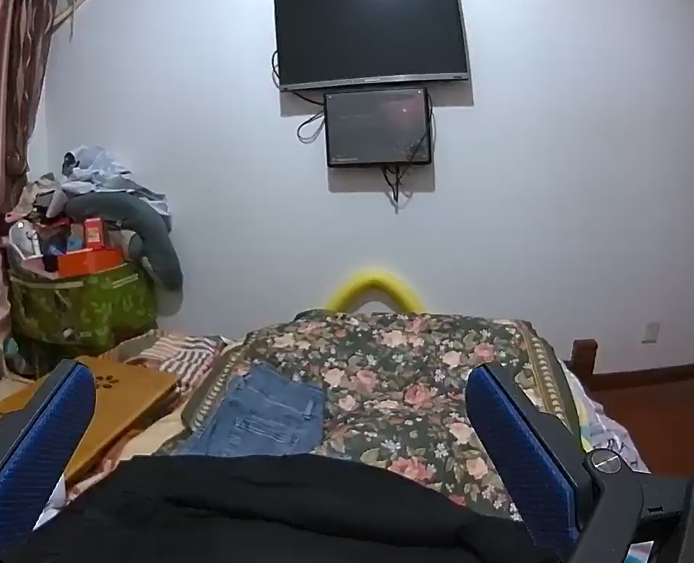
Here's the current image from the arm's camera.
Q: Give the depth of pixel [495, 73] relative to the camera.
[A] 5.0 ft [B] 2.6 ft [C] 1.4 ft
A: A
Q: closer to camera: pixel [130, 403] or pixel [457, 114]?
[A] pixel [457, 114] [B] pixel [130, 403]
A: B
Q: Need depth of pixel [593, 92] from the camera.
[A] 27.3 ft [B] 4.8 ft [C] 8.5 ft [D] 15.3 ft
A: B
